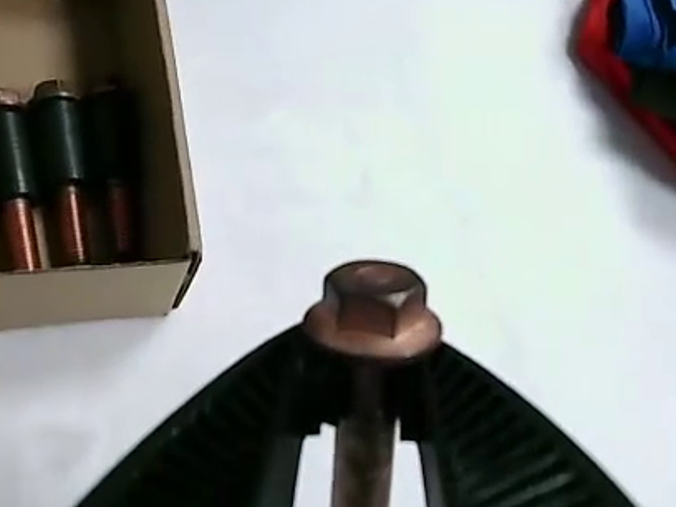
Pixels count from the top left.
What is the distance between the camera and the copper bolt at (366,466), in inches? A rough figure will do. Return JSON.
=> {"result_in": 5}
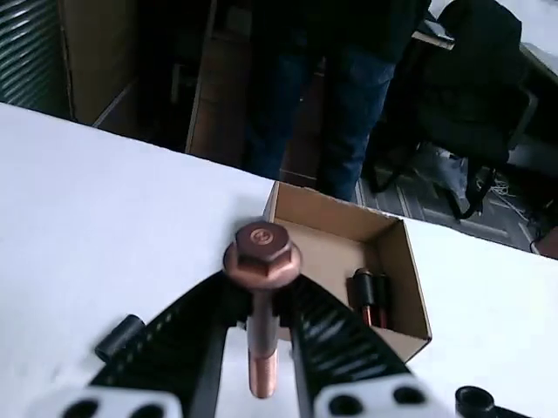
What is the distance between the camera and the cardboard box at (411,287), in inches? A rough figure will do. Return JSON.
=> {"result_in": 15}
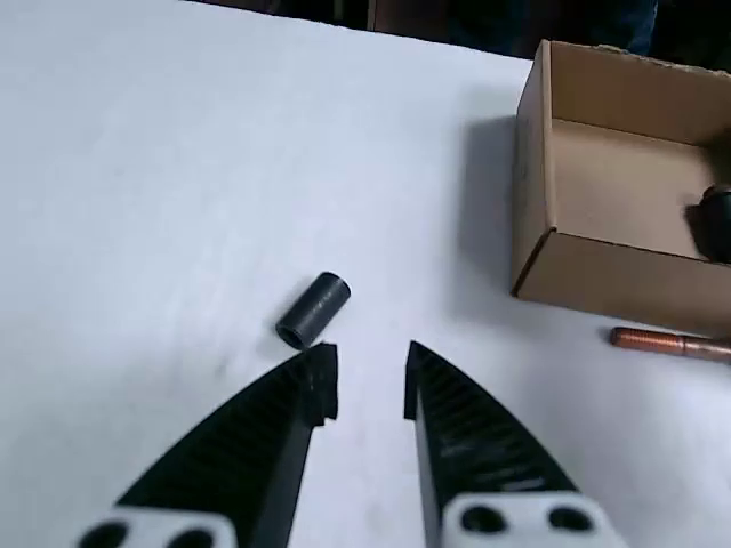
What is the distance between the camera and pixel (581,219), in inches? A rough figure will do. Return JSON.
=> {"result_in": 11}
